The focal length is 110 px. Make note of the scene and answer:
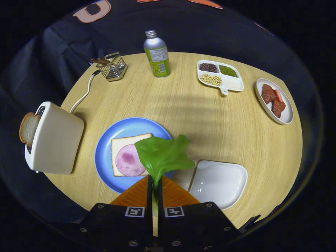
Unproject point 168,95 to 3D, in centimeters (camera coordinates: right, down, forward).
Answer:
(0.4, -10.3, 33.0)

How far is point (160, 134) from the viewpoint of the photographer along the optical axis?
26.2 cm

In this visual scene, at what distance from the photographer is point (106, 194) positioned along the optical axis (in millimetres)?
227

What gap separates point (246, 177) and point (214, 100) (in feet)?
0.832

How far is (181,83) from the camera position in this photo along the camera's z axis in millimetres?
345

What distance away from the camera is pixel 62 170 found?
0.678 feet

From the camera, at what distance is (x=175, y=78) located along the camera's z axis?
0.360m

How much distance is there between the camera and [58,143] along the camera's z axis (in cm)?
20.5

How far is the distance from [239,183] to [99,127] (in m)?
0.430

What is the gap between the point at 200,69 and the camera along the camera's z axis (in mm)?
353

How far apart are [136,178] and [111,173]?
6.6 centimetres

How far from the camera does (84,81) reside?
444 mm

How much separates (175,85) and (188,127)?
164 millimetres

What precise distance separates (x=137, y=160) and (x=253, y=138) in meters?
0.307

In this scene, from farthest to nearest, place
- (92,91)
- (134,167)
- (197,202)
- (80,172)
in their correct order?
(92,91)
(80,172)
(134,167)
(197,202)

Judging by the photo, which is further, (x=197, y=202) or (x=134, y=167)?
(x=134, y=167)

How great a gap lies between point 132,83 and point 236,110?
0.357m

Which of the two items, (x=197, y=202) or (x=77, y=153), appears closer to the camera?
(x=197, y=202)

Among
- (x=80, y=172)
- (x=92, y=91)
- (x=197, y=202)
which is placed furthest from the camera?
(x=92, y=91)

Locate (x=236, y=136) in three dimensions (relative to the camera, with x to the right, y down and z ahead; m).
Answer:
(0.176, 0.029, 0.258)

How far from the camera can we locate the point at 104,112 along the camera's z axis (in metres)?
0.334

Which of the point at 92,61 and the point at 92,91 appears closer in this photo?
the point at 92,61

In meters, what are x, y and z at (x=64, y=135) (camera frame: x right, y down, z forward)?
(-0.289, 0.028, 0.226)
